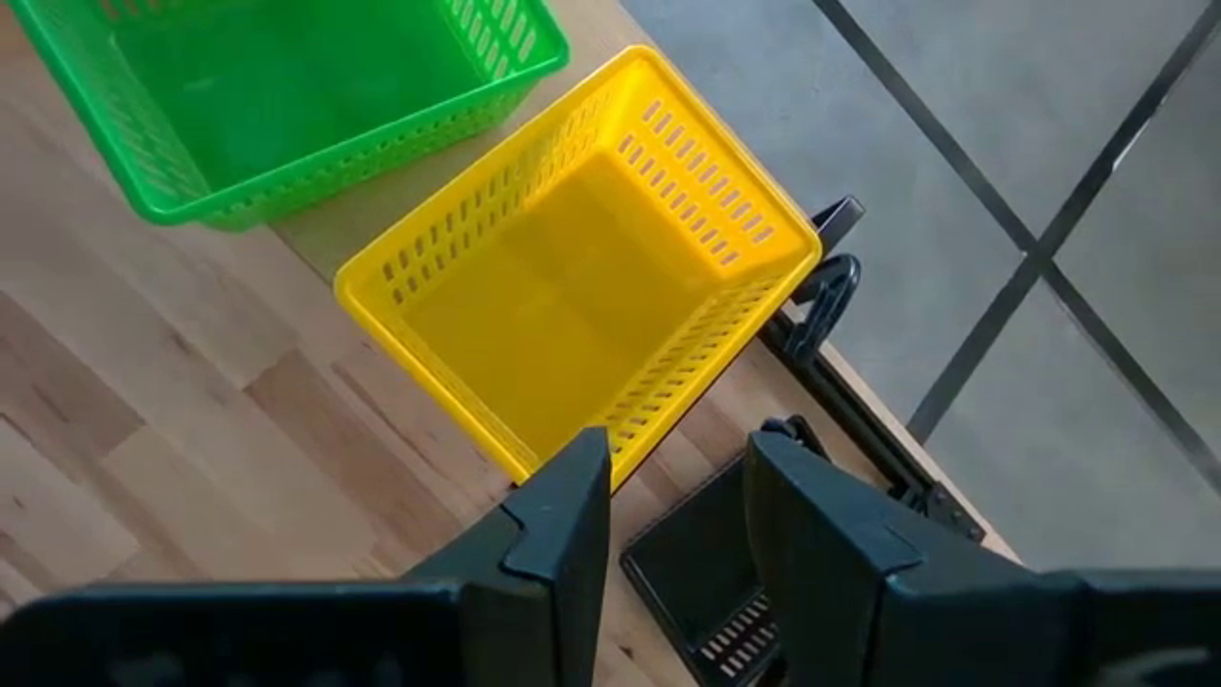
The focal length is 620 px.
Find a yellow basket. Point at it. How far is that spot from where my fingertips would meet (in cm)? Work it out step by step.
Where the fingertips would meet: at (681, 451), depth: about 10.9 cm
Yellow basket: at (575, 287), depth: about 27.9 cm
Ahead = object depth - fingertip depth = 27.9 - 10.9 = 17.0 cm
Right of the fingertips: about -3.1 cm
Down from the fingertips: about -4.5 cm
Total distance = sqrt(ahead^2 + right^2 + down^2) = sqrt(17.0^2 + (-3.1)^2 + (-4.5)^2) = 17.9 cm
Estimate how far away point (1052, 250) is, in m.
1.791
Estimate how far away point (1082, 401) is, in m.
1.736
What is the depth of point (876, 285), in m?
1.572
